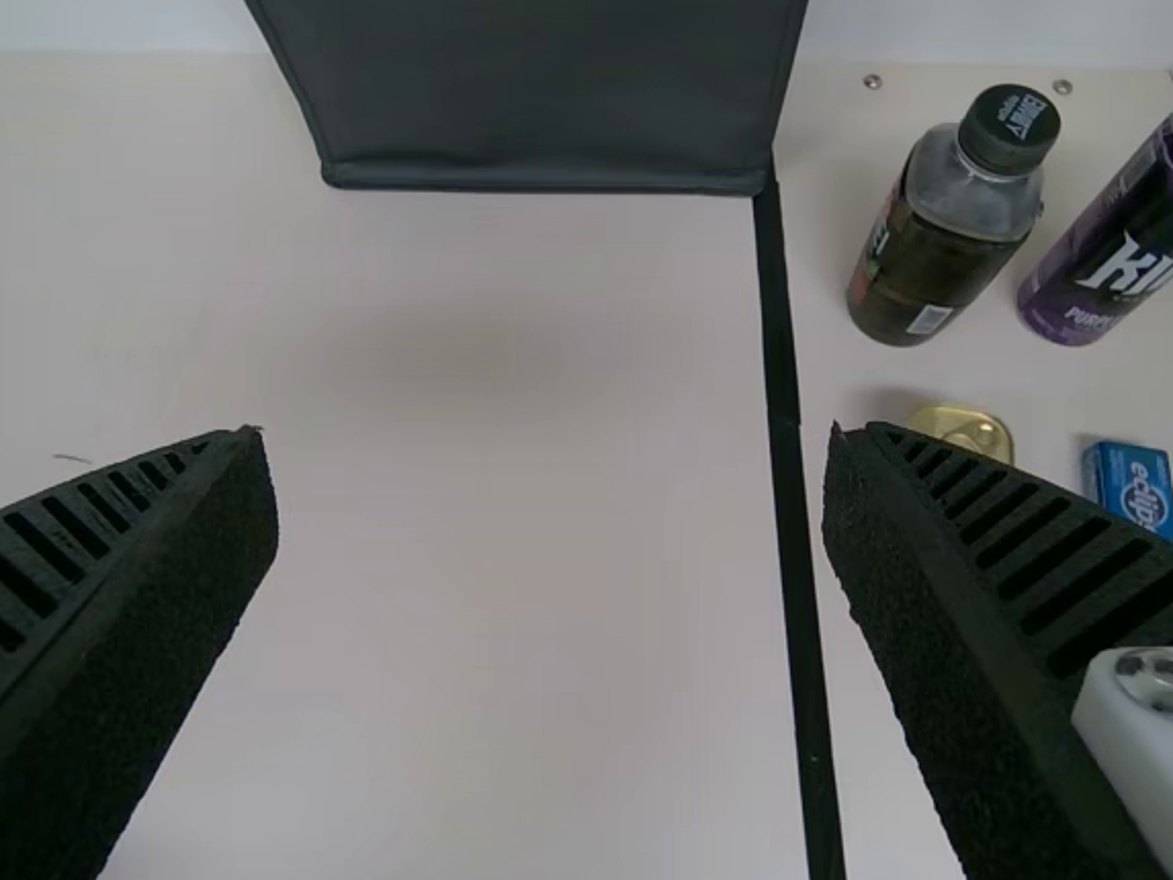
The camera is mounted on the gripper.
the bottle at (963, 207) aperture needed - 6.8 cm.
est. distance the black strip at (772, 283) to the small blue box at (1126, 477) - 22.8 cm.
